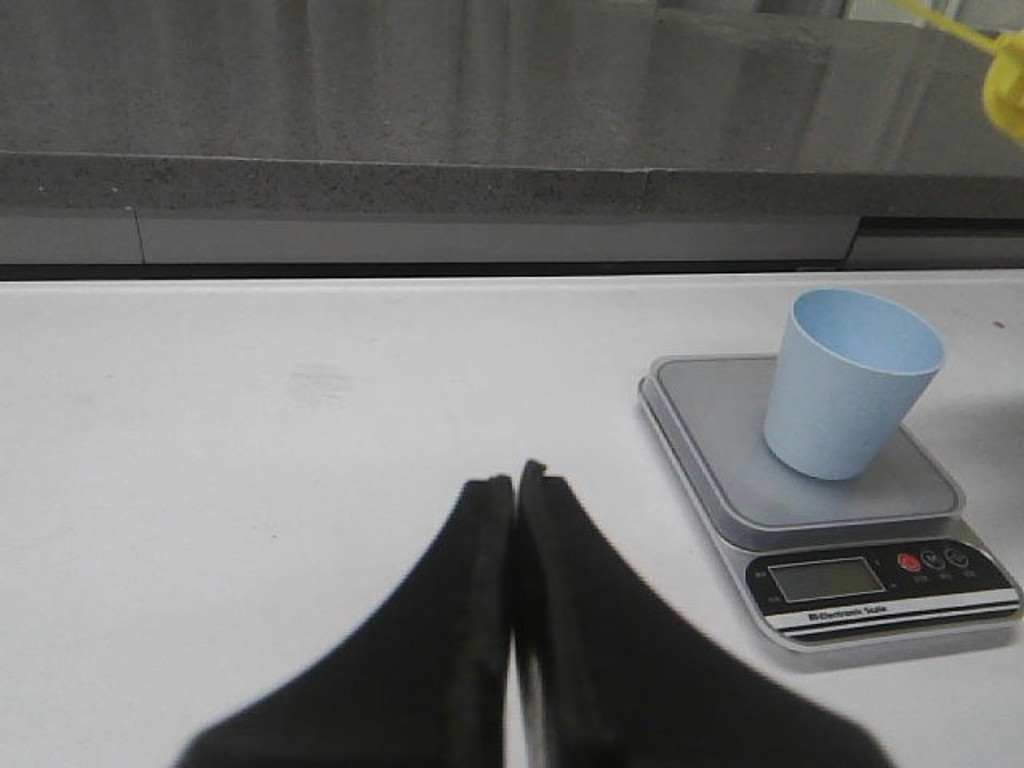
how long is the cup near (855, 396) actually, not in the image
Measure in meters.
The object referred to as the cup near (855, 396) is roughly 0.102m long.
